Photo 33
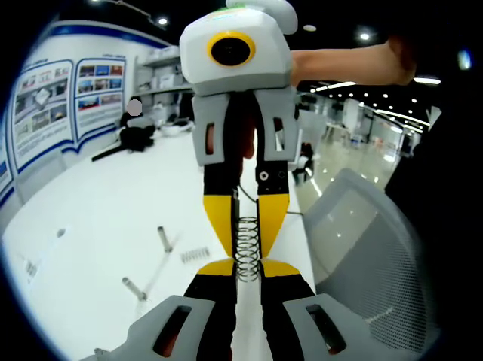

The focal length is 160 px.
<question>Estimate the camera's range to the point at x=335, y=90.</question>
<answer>~4371 millimeters</answer>
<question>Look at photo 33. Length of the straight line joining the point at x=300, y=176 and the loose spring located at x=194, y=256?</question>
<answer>~892 millimeters</answer>
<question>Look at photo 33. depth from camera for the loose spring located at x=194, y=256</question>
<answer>~251 millimeters</answer>
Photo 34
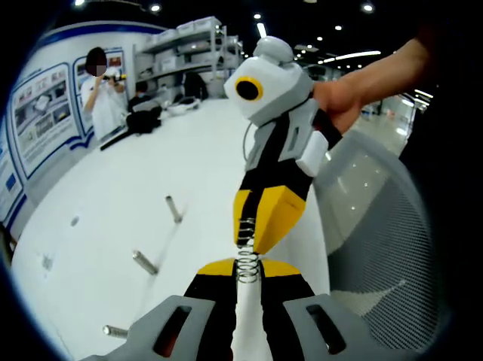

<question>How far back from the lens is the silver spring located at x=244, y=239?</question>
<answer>~117 millimeters</answer>
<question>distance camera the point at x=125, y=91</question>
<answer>~1673 millimeters</answer>
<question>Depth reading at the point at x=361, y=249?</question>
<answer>~195 millimeters</answer>
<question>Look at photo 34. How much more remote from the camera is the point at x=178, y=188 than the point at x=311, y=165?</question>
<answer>~247 millimeters</answer>
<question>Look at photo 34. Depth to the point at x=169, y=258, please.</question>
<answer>~213 millimeters</answer>
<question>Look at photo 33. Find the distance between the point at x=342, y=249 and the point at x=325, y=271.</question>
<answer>~53 millimeters</answer>
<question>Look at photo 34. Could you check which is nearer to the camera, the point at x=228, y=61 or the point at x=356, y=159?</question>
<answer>the point at x=356, y=159</answer>
